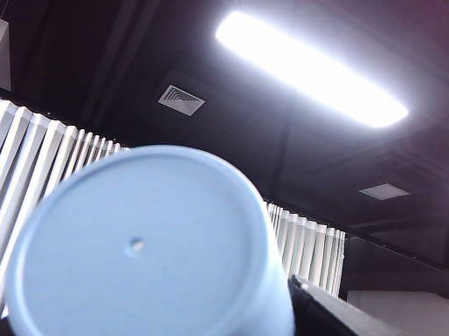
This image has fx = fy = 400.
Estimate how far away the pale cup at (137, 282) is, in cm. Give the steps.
Real span: about 6.4 cm
Edge pixels: (6, 282), (286, 282)
Span in pixels = 286 - 6 = 280 px
Distance = focal length * real span / span in pixels = 400 * 6.4 / 280 = 9.1 cm
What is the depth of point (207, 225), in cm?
9.0
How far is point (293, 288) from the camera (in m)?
0.125
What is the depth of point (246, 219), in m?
0.089
